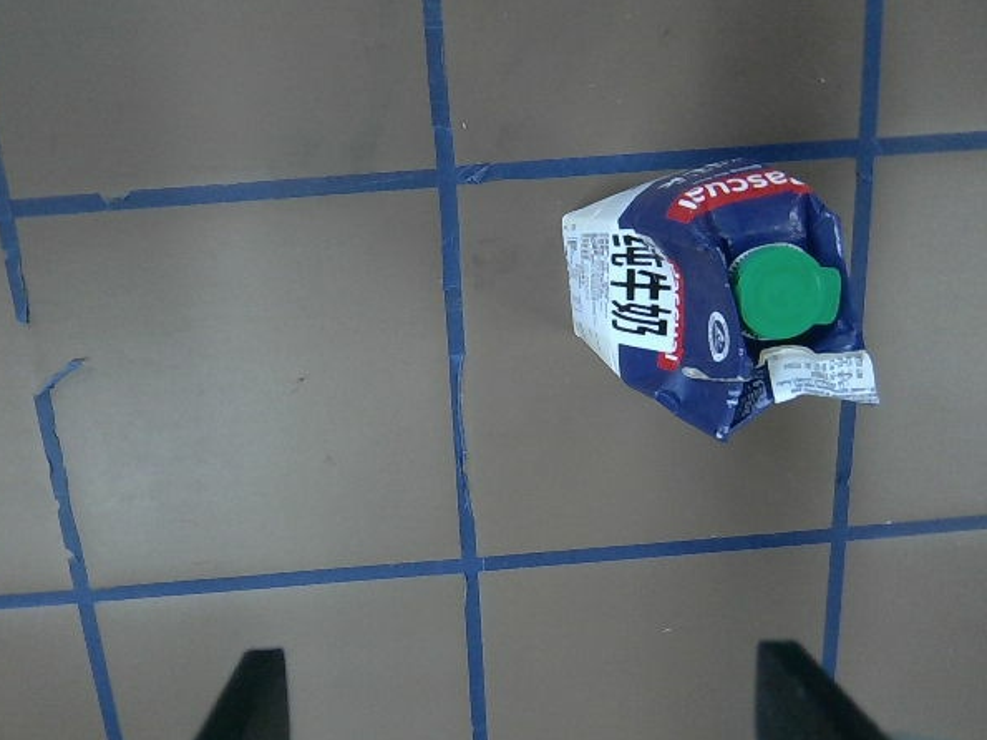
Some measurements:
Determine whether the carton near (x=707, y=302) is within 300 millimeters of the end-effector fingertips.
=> yes
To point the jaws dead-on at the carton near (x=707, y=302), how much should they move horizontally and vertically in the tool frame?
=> right: 75 millimeters, then up: 73 millimeters
